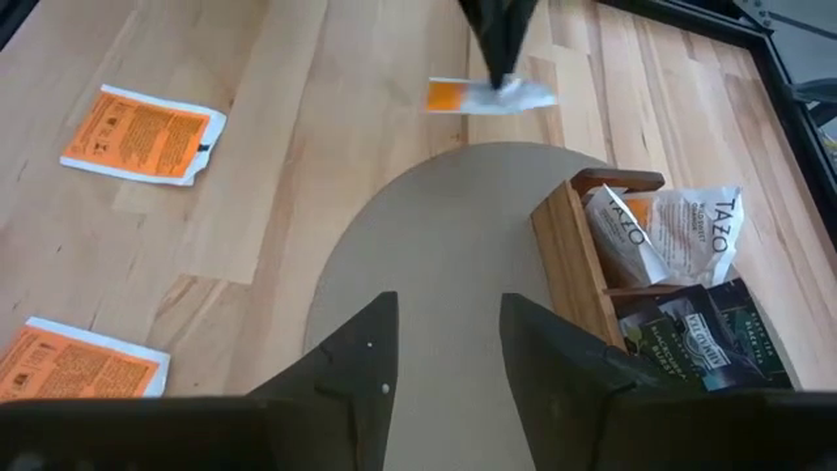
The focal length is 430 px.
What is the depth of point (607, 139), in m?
0.399
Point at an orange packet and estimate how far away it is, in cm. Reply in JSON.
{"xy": [66, 361], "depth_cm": 21.4}
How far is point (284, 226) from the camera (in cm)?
27.9
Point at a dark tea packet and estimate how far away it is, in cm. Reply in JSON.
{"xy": [730, 296], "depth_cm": 24.9}
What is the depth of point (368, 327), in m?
0.082
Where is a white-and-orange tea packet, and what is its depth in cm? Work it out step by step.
Position in the image: (466, 97)
Opposite edges: (428, 96), (553, 96)
Size in pixels = 553 − 428 = 125 px
Physical size ≈ 7.7 cm
Distance from the camera = focal length × physical size / size in pixels = 430 × 7.7 / 125 = 26.5 cm
